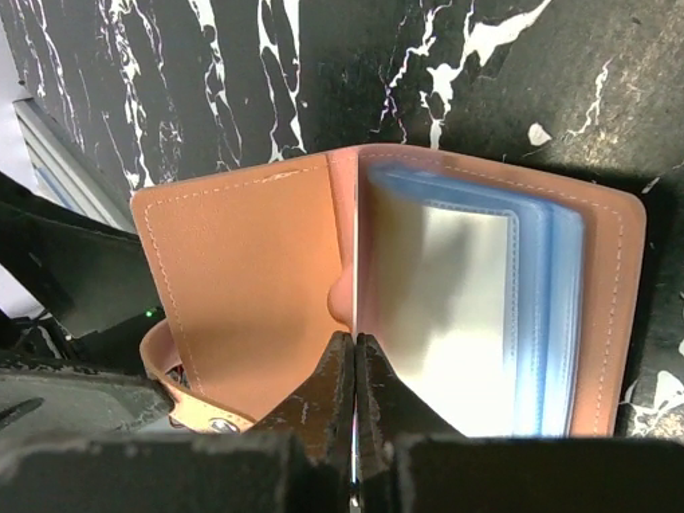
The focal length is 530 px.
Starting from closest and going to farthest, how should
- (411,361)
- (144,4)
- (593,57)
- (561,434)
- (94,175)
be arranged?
1. (593,57)
2. (561,434)
3. (411,361)
4. (144,4)
5. (94,175)

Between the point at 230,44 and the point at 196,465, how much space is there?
207mm

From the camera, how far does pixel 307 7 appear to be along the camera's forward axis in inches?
6.73

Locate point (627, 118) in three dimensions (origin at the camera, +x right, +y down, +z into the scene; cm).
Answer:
(6.1, -2.9, 11.0)

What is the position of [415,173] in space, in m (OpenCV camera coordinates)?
(0.020, -0.023, 0.146)

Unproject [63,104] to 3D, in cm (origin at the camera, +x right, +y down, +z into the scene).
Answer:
(-21.6, -11.8, 42.0)

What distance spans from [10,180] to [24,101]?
366mm

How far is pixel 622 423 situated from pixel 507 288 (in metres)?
0.05

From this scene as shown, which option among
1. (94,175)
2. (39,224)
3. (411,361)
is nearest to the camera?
(411,361)

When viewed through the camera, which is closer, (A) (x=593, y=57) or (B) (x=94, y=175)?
(A) (x=593, y=57)

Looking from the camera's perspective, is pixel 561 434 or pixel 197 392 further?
pixel 197 392

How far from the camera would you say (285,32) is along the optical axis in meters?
0.18

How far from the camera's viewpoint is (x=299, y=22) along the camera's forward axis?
0.18 metres

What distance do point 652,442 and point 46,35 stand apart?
0.45 meters

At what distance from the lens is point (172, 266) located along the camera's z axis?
159mm

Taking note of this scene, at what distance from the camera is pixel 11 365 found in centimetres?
14.7

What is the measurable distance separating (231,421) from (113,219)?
12.54 inches

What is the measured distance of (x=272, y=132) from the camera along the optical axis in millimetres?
214

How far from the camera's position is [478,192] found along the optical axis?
131 mm

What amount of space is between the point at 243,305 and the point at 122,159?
240 millimetres

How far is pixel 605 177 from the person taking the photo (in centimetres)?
11.8

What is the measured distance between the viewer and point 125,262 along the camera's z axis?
21.8cm
